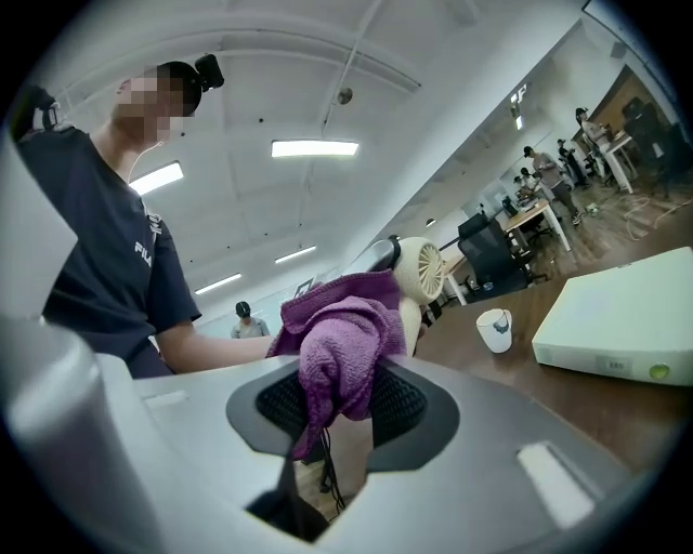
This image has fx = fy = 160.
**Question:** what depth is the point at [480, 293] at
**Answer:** ~1371 mm

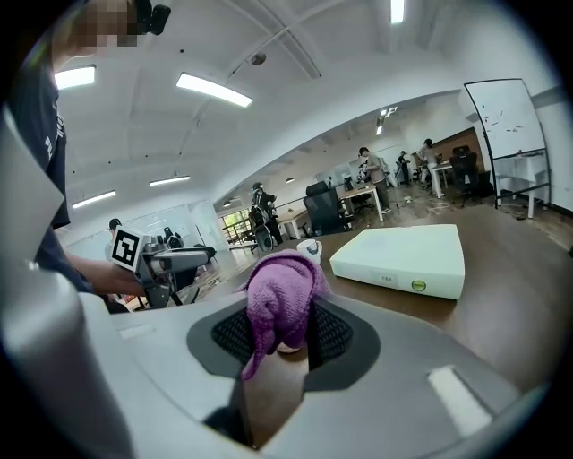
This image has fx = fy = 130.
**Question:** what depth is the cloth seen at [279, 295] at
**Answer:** ~82 mm

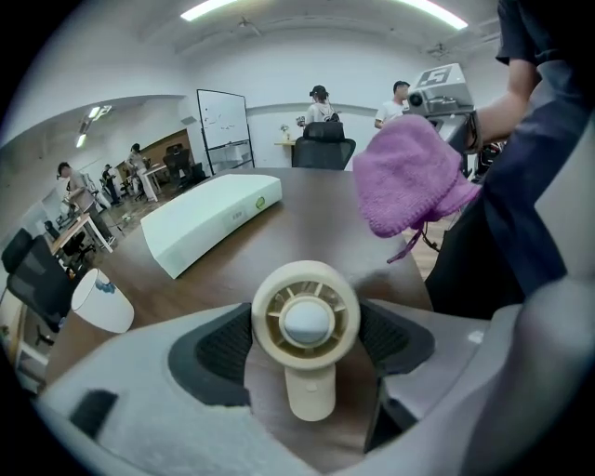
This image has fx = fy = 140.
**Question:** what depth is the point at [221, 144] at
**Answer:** ~1867 mm

